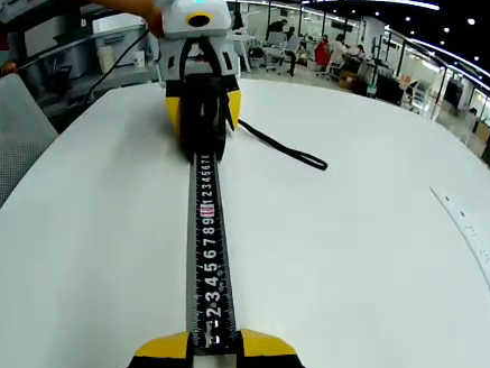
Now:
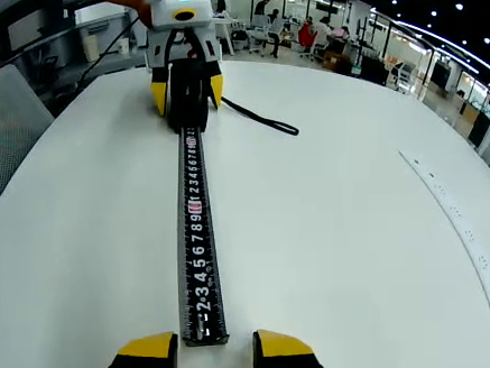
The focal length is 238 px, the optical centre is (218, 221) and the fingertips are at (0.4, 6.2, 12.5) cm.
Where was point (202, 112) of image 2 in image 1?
[218, 137]
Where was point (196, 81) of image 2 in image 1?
[212, 98]
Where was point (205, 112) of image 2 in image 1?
[222, 138]
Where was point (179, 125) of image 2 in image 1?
[192, 151]
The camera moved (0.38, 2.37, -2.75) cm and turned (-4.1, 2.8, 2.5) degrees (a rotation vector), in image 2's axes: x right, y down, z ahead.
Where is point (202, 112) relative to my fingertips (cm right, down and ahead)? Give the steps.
In image 1: (218, 137)
Lens distortion: small
Without the rotation = (218, 137) rotated by (4.1, -2.8, -2.5) degrees = (202, 118)
Shift in y = 118 − 112 = 6 px, too small to triangulate
Estimated depth ≈ 25.7 cm
Right of the camera ≈ -1.9 cm
Down from the camera ≈ -12.7 cm
Offset = (right, down, depth) − fingertips = (-1.9, -12.7, 25.7) − (0.4, 6.2, 12.5) = (-2.3, -18.9, 13.2) cm
Between the fingers? no
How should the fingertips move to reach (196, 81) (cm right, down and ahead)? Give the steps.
In image 1: (212, 98)
Lens distortion: too large to triangulate
Estimated depth ≈ 23.5 cm
Right of the camera ≈ -2.4 cm
Down from the camera ≈ -15.8 cm
Offset = (right, down, depth) − fingertips = (-2.4, -15.8, 23.5) − (0.4, 6.2, 12.5) = (-2.8, -22.0, 11.0) cm
Between the fingers? no
